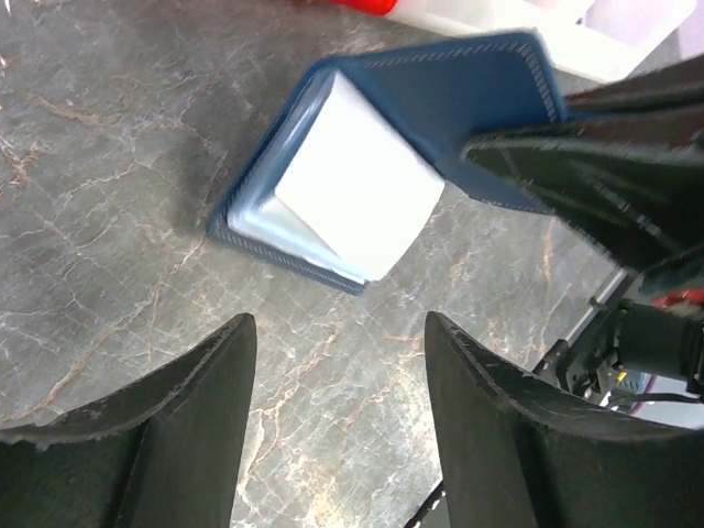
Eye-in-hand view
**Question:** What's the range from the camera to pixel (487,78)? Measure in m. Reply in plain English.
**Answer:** Pixel (487,78) appears at a camera distance of 0.147 metres.

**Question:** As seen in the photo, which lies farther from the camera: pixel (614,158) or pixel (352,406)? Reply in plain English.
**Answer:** Between pixel (352,406) and pixel (614,158), the one that lies farther from the camera is pixel (352,406).

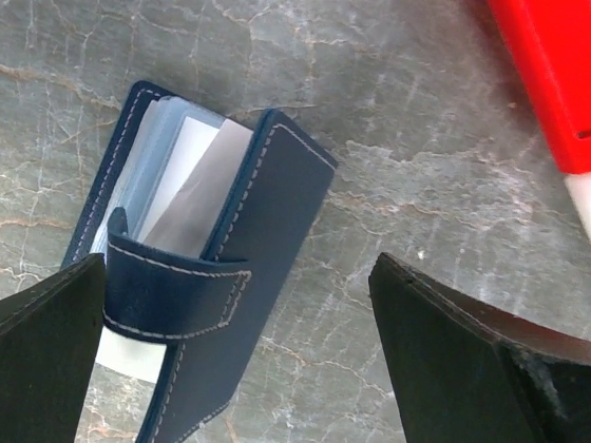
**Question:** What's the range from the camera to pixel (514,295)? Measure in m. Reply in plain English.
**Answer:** Pixel (514,295) appears at a camera distance of 0.228 metres.

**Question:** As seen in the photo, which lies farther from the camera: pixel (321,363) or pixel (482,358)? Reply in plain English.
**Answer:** Between pixel (482,358) and pixel (321,363), the one that lies farther from the camera is pixel (321,363).

